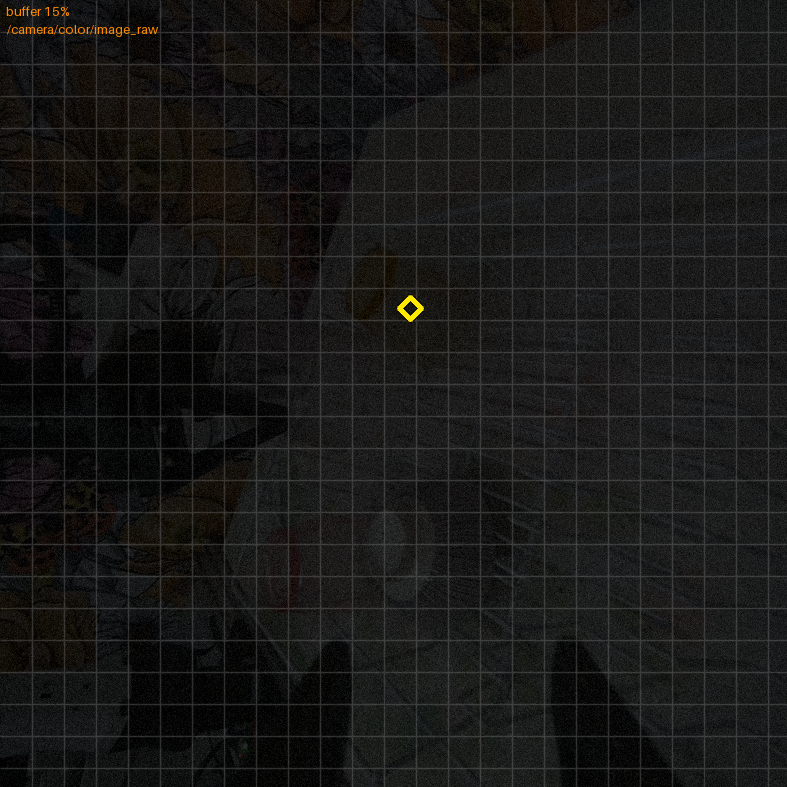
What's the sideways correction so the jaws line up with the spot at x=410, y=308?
left 2.9 cm
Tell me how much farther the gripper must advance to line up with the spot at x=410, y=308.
31.4 cm
